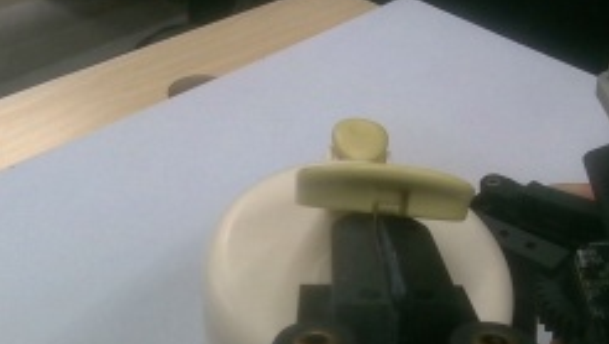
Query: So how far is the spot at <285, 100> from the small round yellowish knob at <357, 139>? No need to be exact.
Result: roughly 225 millimeters
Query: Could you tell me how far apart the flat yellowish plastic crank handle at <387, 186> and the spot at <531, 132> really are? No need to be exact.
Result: roughly 321 millimeters
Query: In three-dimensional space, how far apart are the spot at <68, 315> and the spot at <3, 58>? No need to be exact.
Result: roughly 1674 millimeters
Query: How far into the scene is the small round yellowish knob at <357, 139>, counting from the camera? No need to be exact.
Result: roughly 174 millimeters
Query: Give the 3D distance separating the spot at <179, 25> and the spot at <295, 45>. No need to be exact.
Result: roughly 1563 millimeters
